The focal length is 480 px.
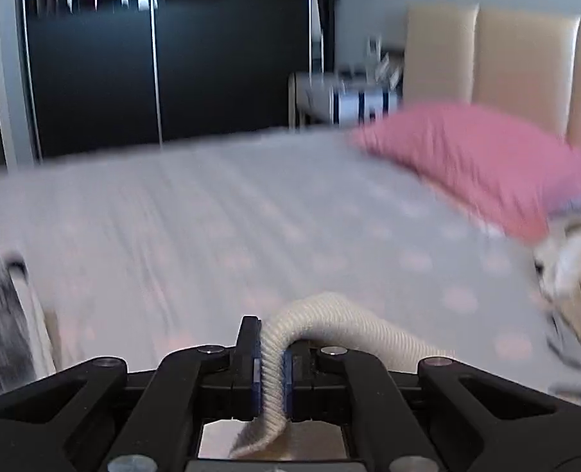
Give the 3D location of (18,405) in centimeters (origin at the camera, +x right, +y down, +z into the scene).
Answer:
(-5.1, 3.3, 7.7)

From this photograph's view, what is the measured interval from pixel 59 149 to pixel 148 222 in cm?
161.0

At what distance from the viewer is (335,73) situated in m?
2.465

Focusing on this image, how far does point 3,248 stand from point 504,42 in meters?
1.643

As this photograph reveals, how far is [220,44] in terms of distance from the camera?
8.141 ft

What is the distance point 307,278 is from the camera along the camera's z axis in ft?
2.999

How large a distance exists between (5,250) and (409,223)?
0.969 meters

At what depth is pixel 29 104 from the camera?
87.79 inches

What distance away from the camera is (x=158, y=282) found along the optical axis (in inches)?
35.02

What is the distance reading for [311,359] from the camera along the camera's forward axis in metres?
0.122

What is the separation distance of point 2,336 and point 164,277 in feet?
1.420

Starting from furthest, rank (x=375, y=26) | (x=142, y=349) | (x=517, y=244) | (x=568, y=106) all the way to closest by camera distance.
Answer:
1. (x=375, y=26)
2. (x=568, y=106)
3. (x=517, y=244)
4. (x=142, y=349)

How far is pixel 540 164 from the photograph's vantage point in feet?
3.777

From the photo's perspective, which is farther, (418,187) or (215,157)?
(215,157)

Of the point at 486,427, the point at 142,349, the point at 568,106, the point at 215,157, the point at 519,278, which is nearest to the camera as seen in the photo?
the point at 486,427

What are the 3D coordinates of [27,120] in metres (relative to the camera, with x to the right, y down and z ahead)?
(-1.386, -0.600, 2.221)

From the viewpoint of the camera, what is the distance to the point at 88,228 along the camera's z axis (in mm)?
1098

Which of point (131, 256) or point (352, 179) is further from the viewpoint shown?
point (352, 179)

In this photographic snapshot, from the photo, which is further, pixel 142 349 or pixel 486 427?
pixel 142 349

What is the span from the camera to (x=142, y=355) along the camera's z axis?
0.702 metres

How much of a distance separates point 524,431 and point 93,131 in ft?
8.719

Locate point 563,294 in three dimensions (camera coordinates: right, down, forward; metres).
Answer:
(0.499, 0.111, 0.777)

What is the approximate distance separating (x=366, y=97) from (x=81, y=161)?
1248 millimetres
